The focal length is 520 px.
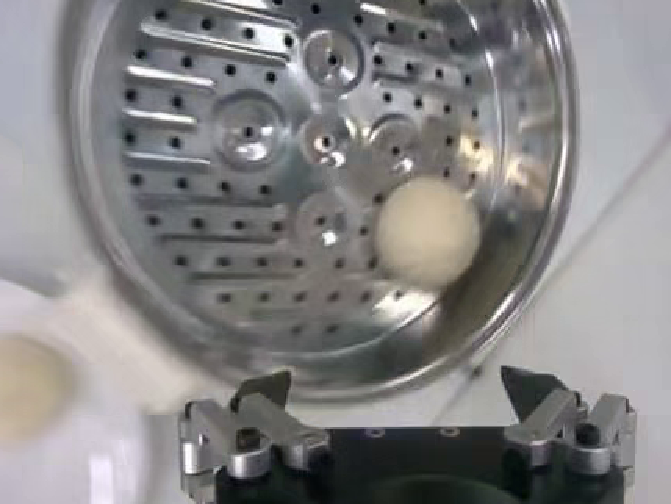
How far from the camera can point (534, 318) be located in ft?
1.947

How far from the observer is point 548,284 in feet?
2.031

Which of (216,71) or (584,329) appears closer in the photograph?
(216,71)

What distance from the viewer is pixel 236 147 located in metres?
0.321

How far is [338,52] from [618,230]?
1.485 ft

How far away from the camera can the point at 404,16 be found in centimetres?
35.0

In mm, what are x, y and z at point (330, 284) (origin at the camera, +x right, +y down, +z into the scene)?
(-3, 22, 356)

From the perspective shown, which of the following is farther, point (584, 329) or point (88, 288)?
point (584, 329)

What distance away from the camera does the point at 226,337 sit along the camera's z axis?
1.063 ft

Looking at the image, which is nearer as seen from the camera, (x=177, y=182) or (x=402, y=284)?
(x=177, y=182)

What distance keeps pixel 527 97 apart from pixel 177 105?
230mm

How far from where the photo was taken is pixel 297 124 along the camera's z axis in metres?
0.332

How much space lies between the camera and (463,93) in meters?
0.368

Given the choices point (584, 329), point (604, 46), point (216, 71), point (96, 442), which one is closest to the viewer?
point (216, 71)

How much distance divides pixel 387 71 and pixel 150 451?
365 mm

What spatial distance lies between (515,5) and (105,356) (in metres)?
0.315

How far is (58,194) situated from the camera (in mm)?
420

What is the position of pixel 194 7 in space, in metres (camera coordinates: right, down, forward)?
(-0.080, -0.140, 0.303)

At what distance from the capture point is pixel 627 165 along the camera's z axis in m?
0.638

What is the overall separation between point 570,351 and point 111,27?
51.4 cm

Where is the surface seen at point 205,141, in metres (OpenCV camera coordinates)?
(-0.076, -0.065, 0.313)

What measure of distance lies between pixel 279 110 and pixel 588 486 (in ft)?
0.875

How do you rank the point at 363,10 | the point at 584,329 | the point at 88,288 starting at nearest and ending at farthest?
1. the point at 88,288
2. the point at 363,10
3. the point at 584,329
